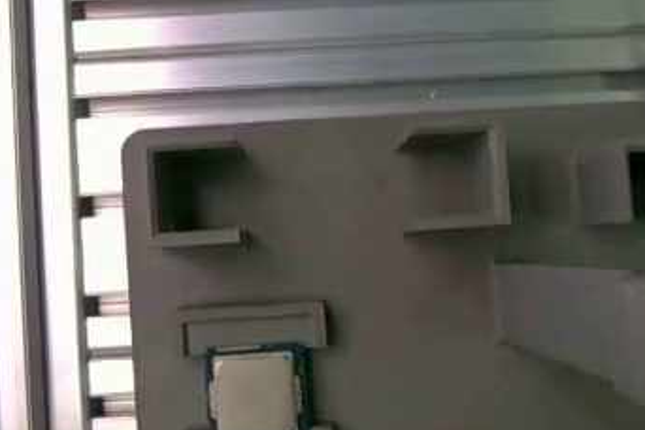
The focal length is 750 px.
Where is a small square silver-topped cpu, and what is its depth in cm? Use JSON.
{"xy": [257, 387], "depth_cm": 27.8}
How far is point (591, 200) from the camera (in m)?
0.283
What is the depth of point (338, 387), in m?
0.292
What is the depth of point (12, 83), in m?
0.299
